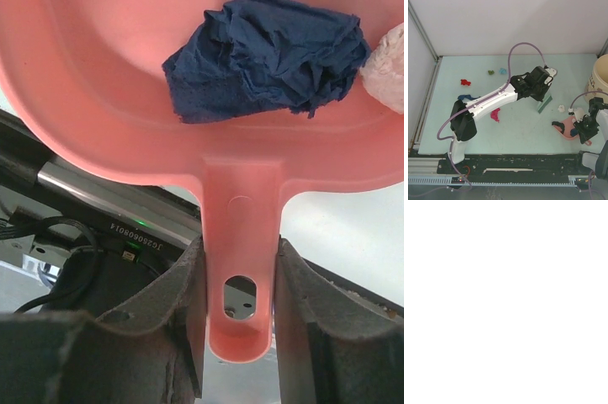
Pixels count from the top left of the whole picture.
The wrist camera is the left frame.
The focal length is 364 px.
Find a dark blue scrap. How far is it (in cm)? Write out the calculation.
Position in the image: (265, 54)
Edges: (162, 64), (369, 53)
Apparent span = sqrt((369 - 162)^2 + (64 - 53)^2) = 207 px
Physical span: about 6.4 cm
Depth = focal length * physical span / apparent span = 364 * 6.4 / 207 = 11.3 cm
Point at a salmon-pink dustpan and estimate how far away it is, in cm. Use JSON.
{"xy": [97, 93], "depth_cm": 12.5}
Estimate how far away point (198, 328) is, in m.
0.09
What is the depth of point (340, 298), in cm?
8.6
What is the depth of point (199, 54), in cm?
10.8
